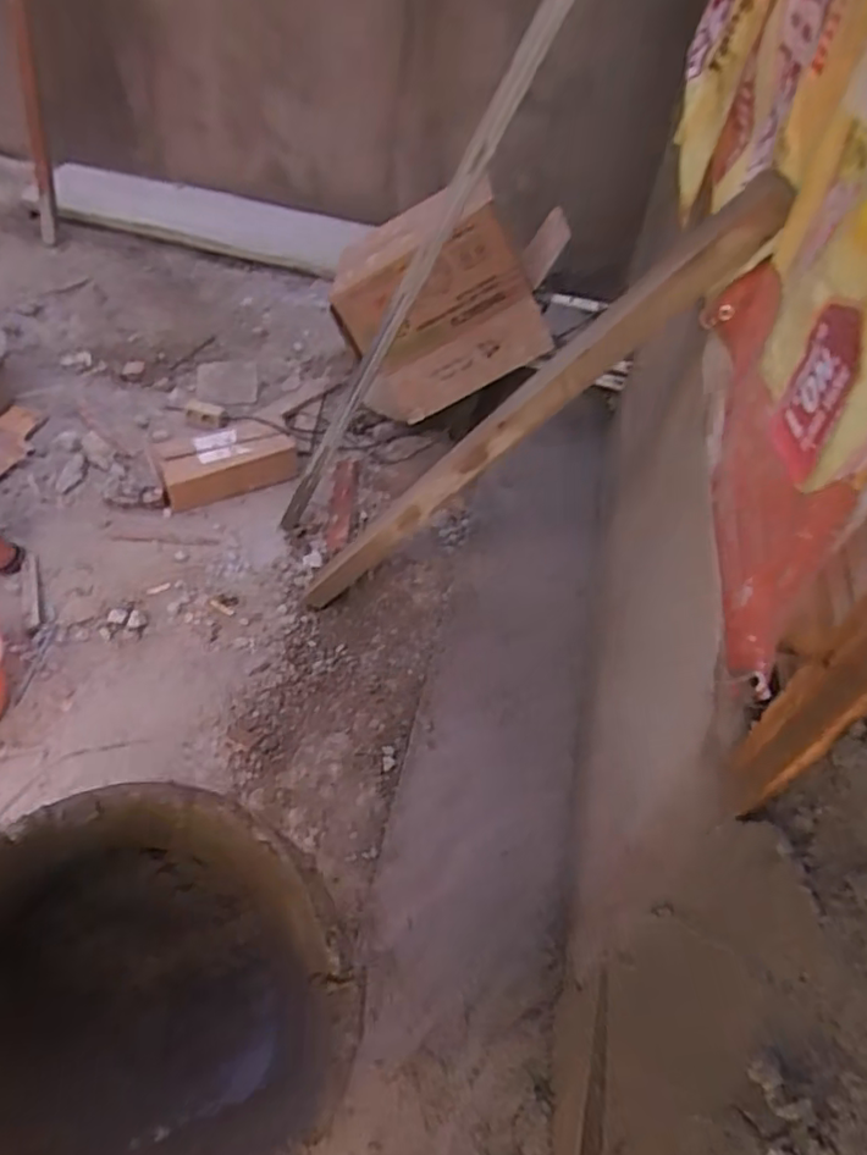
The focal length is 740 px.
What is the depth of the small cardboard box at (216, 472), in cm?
182.4
